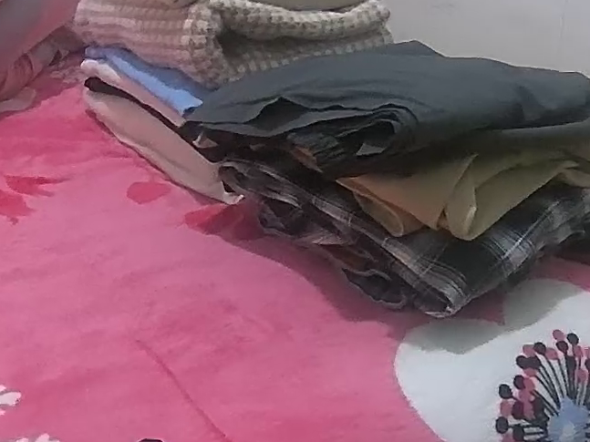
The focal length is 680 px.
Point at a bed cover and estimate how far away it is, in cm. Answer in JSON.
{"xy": [14, 301], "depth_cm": 41.5}
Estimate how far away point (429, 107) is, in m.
0.346
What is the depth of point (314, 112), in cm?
39.4
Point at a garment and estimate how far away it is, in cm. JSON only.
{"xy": [388, 107], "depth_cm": 34.6}
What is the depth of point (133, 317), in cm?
41.0
